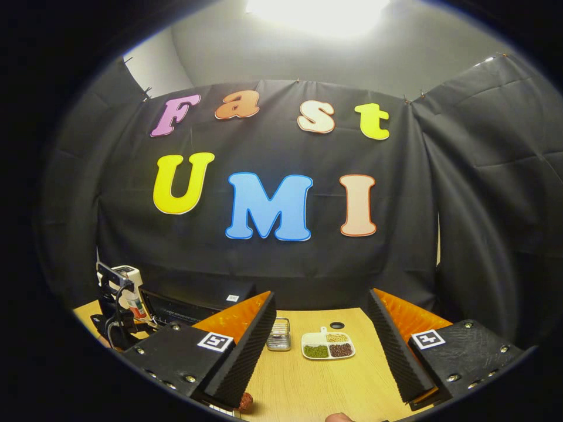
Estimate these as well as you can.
What's the z-distance of the point at (325,347) from the camera? No need to be exact. Say it as you would aloud.
forty centimetres
How much distance separates the camera from the point at (380,208)? No need to be exact. Say it as you would aloud.
seventy-three centimetres
Distance of the point at (288,117) from the lens? No need to be exact. Say it as you would aloud.
eighty-one centimetres
how far away is the point at (274,82) from the camera in this shot
No need to be exact. Say it as you would aloud.
eighty-six centimetres
In this picture, how far from the camera is the point at (229,150)? No need to be exact. Say it as you would aloud.
seventy-eight centimetres
From this vantage point, how far off is the point at (317,156)? No need to be exact. Say it as you would aloud.
seventy-seven centimetres
